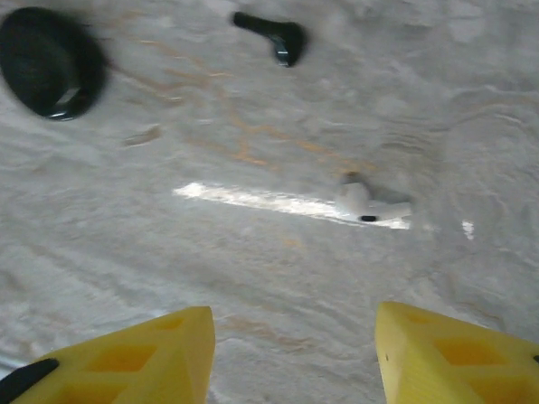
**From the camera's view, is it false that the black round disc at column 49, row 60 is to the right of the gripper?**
yes

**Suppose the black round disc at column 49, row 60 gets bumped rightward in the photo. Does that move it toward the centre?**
yes

